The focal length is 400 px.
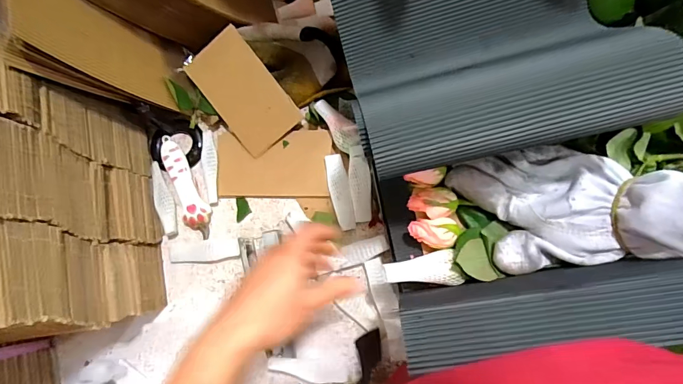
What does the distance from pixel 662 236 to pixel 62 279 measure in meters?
0.479

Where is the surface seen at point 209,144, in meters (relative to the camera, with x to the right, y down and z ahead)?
(-0.165, -0.060, 0.505)

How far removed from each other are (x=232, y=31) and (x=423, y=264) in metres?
0.339

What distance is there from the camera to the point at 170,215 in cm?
49.9

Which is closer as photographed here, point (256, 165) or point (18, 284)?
point (18, 284)

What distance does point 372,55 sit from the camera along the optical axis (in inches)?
13.97

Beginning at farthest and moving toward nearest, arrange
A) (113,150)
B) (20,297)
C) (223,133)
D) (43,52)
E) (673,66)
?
1. (223,133)
2. (113,150)
3. (43,52)
4. (20,297)
5. (673,66)

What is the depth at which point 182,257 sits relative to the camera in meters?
0.498

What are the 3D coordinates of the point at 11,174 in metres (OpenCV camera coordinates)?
(-0.258, -0.014, 0.316)

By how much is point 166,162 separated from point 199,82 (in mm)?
104

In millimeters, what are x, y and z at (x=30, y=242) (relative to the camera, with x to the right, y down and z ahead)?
(-247, 40, 322)

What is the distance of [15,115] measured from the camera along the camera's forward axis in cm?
33.0

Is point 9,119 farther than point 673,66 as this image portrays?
Yes

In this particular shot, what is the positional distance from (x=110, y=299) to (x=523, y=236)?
403 millimetres

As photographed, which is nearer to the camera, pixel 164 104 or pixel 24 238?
pixel 24 238

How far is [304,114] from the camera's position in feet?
1.611

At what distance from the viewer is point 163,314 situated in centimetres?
48.6

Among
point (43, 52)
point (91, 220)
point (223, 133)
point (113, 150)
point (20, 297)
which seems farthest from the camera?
point (223, 133)

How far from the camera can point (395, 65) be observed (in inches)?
14.08

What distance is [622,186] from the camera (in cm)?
34.0

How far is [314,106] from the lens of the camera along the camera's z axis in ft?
1.547

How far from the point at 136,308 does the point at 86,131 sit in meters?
0.192
